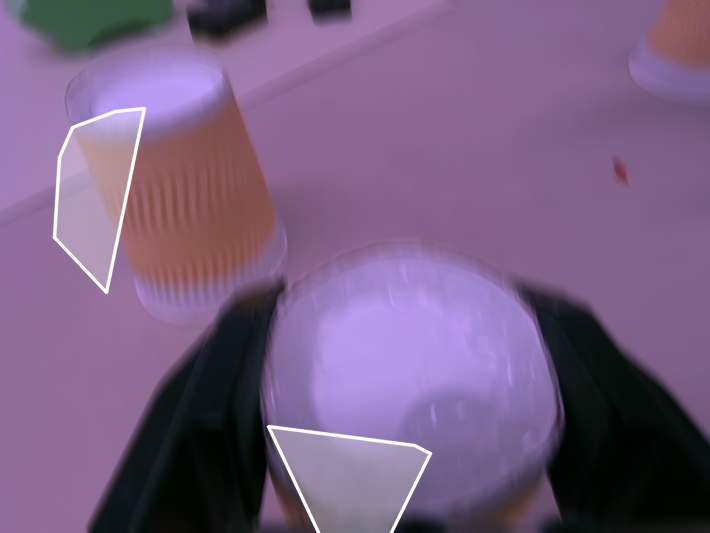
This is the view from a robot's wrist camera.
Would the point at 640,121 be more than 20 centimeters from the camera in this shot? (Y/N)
Y
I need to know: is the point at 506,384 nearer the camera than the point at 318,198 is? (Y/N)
Y
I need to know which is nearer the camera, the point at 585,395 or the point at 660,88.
The point at 585,395
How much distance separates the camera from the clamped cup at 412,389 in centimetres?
6.5 centimeters
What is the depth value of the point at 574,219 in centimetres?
21.0 centimeters
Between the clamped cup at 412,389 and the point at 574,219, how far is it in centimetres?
17.9 centimeters
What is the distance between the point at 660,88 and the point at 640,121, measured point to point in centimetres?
4.7 centimeters
